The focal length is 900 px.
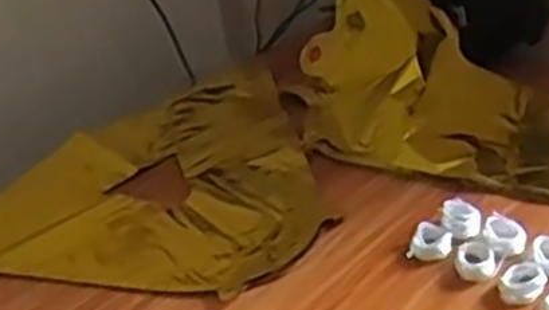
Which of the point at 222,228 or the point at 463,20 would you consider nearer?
the point at 222,228

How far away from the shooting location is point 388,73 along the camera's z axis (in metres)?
0.747

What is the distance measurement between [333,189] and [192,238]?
0.373 ft

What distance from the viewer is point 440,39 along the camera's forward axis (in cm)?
76.0

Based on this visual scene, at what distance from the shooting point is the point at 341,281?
588 mm

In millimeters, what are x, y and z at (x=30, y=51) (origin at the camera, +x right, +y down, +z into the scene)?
(-278, -117, 1040)

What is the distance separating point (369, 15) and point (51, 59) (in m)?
0.418

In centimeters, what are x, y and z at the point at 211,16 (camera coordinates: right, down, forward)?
(-7.6, -16.7, 110.2)

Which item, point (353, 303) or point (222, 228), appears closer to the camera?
point (353, 303)

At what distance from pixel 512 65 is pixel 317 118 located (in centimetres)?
19.4

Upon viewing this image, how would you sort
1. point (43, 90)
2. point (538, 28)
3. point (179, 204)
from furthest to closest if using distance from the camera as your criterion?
point (43, 90) > point (538, 28) > point (179, 204)

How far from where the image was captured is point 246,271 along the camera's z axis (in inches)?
23.85

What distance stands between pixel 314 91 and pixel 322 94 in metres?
0.014

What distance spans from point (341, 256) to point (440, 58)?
23.0 cm

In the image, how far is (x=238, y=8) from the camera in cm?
108.8

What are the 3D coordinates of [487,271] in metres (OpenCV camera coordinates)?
(0.139, 0.076, 0.580)

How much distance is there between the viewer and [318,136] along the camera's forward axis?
0.744m

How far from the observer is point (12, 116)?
1.104 meters

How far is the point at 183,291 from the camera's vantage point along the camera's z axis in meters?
0.599

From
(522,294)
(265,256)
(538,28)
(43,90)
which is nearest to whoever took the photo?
(522,294)

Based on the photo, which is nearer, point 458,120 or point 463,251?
point 463,251

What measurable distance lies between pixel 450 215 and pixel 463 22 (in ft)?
0.818

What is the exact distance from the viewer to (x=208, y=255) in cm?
63.2
